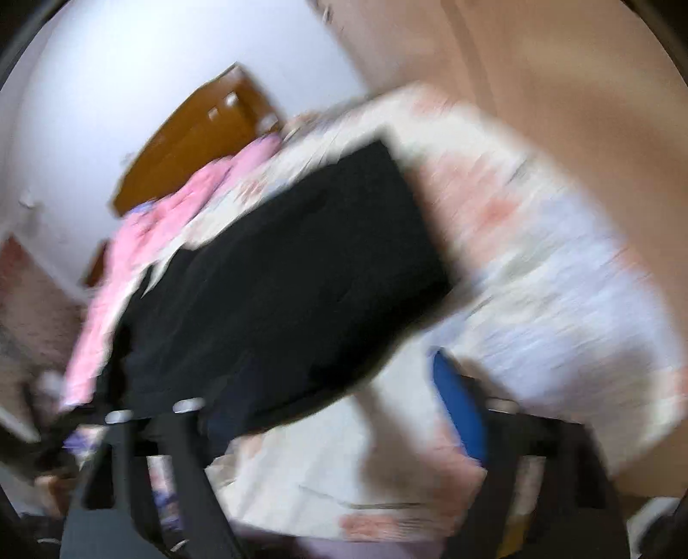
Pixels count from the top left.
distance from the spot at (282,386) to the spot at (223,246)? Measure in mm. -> 181mm.
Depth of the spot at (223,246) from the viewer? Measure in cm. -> 26.1cm.
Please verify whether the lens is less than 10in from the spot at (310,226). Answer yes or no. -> Yes.
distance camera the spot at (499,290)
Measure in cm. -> 12.8cm.
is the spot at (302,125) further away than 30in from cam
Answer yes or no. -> Yes.
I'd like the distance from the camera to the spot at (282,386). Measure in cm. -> 14.3cm.
